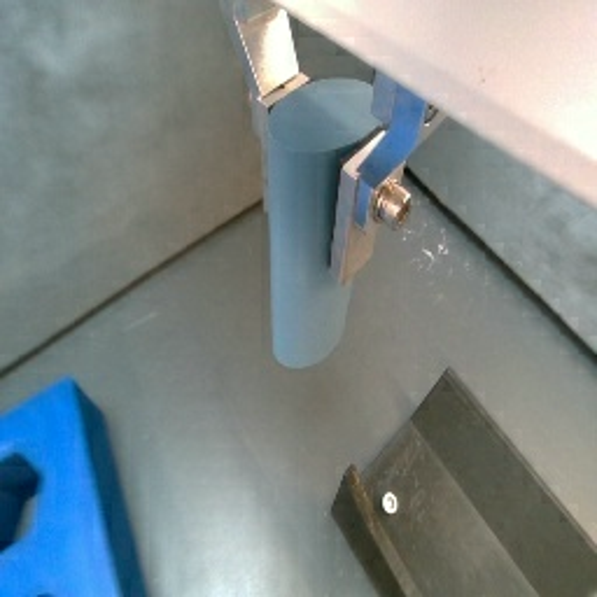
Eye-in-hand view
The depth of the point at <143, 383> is 28 cm.
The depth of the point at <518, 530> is 23 cm.
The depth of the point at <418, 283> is 33 cm.
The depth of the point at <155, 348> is 30 cm.
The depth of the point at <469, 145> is 35 cm.
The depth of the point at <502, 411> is 28 cm.
